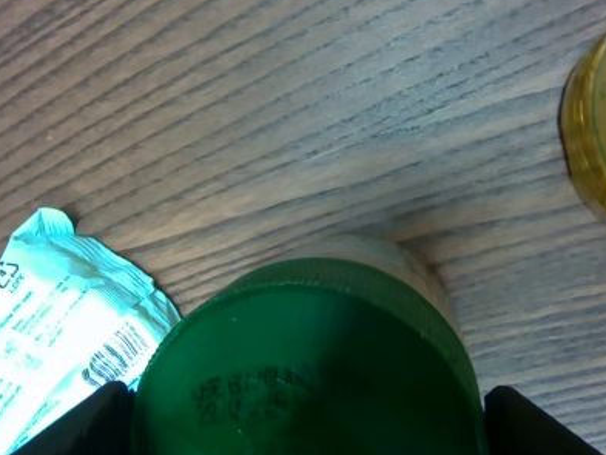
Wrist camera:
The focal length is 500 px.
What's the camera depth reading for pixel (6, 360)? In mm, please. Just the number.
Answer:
165
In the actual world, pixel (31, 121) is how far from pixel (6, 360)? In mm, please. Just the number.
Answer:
86
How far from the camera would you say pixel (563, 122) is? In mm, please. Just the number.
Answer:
147
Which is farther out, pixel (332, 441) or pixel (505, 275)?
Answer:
pixel (505, 275)
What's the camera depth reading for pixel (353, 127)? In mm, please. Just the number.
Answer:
164
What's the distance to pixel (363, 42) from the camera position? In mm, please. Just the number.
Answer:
162
